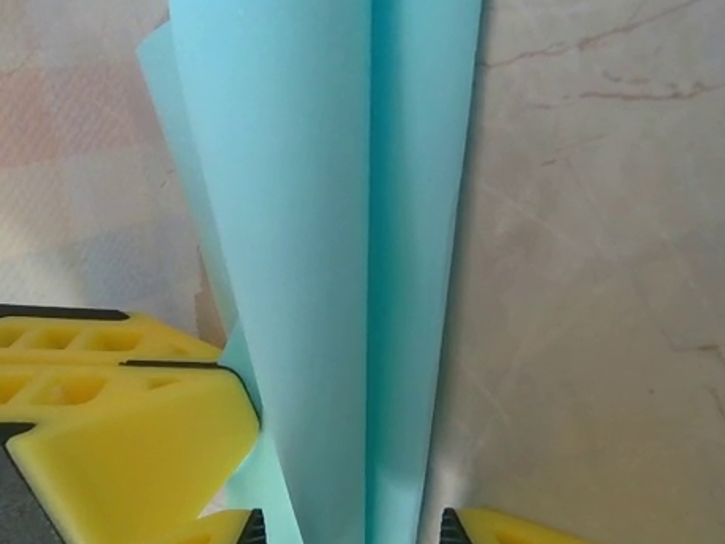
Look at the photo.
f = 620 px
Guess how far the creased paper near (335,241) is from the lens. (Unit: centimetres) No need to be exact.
Approx. 8 cm.
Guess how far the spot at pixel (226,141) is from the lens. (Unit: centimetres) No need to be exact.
Approx. 7 cm.
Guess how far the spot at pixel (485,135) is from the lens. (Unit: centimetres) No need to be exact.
Approx. 7 cm.
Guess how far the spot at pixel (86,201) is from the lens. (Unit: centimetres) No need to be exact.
Approx. 17 cm.
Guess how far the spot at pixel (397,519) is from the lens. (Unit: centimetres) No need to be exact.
Approx. 10 cm.
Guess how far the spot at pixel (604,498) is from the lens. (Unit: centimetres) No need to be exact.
Approx. 7 cm.
